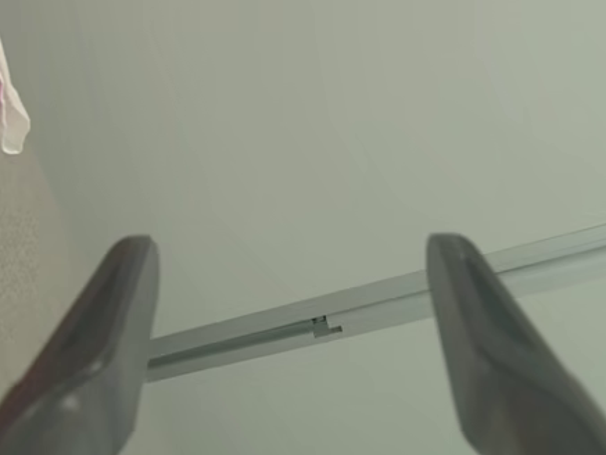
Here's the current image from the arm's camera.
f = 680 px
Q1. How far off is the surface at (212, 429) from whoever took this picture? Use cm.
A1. 88.6 cm

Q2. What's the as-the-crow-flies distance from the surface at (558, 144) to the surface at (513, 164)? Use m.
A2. 0.052 m

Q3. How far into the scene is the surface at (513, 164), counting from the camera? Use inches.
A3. 29.6 in

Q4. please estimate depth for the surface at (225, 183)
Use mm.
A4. 746 mm

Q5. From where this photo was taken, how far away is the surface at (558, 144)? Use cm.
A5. 74.5 cm

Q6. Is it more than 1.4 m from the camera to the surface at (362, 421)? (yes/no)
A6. no

